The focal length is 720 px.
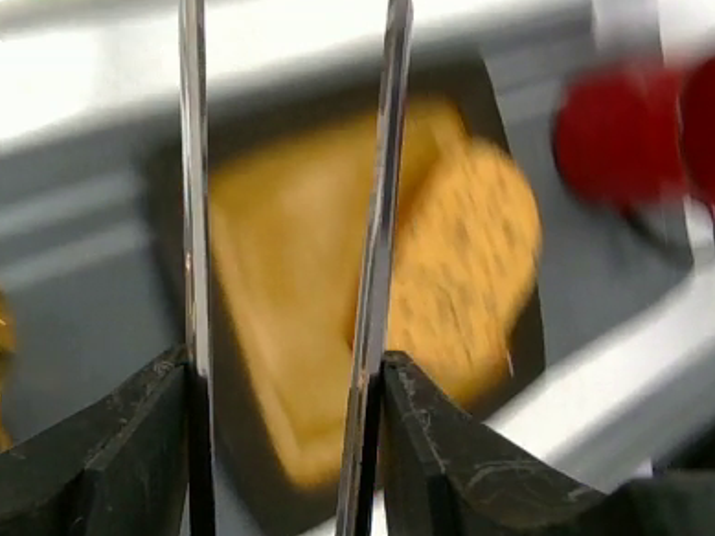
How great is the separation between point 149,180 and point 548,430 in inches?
11.88

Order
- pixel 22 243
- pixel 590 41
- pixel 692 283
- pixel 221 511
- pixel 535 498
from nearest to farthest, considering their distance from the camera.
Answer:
pixel 535 498 < pixel 22 243 < pixel 221 511 < pixel 590 41 < pixel 692 283

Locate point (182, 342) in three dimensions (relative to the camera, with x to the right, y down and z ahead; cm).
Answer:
(-7.7, 3.3, 31.2)

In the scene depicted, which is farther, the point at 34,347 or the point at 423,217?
the point at 423,217

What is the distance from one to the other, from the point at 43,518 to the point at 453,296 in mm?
306

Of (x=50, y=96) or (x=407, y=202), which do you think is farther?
(x=407, y=202)

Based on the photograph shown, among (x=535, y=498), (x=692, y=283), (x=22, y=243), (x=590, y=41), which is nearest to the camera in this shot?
(x=535, y=498)

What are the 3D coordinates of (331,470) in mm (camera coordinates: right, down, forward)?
(-13, 100, 354)

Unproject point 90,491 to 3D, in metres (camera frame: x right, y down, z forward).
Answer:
(-0.032, 0.026, 0.083)

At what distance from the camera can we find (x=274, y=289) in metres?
0.335

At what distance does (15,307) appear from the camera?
0.896 feet

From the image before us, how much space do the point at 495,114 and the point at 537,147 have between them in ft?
0.197

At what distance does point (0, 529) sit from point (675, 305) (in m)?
0.540

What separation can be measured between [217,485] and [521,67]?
0.284m

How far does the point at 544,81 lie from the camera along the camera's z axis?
1.432 feet

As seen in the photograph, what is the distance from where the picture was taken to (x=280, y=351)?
1.110ft

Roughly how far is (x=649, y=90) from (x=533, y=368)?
166mm

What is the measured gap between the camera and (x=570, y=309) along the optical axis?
1.532ft

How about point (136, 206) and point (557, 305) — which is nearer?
point (136, 206)

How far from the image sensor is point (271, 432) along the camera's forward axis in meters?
0.326

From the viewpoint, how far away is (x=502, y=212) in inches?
14.65

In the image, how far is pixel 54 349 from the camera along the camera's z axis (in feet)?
0.928

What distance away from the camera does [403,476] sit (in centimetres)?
11.1
